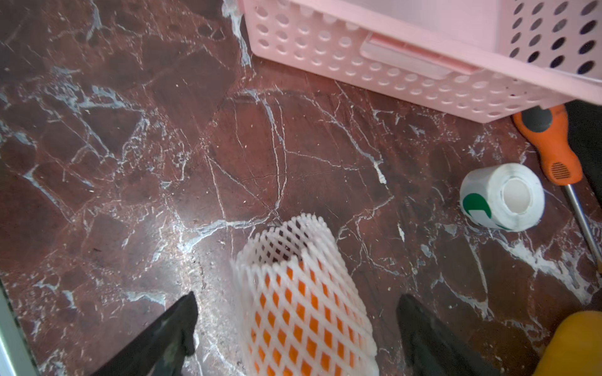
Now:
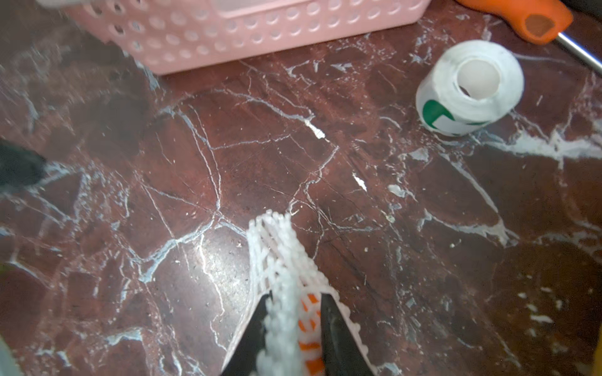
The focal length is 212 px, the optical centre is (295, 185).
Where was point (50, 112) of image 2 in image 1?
[118, 31]
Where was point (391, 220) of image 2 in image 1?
[415, 272]
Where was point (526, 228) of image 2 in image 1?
[501, 311]
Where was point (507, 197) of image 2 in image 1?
[496, 284]
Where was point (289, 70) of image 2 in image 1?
[374, 111]
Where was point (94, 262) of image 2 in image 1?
[131, 212]
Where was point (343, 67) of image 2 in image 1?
[418, 131]
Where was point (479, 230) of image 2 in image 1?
[471, 301]
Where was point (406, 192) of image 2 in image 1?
[432, 254]
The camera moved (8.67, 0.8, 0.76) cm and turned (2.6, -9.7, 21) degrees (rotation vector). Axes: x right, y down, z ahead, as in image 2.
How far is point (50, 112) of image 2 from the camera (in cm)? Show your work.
Match in image 1: (118, 31)
Lens distortion: small, but non-square pixels can throw off triangulation
Estimated depth ~ 20.7 cm
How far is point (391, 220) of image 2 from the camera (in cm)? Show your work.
Match in image 1: (415, 272)
Lens distortion: small
Without the rotation = (415, 272) rotated by (-2.6, 9.7, -21) degrees = (500, 232)
Parallax in x = 500 - 391 = 109 px
Pixels from centre = 500 - 295 = 205 px
Depth = (focal length * move right - pixels from centre * move ahead) / parallax = (212 * 8.67 - 205 * 0.76) / 109 = (1838.04 - 155.8) / 109 = 1682.24 / 109 = 15.4 cm
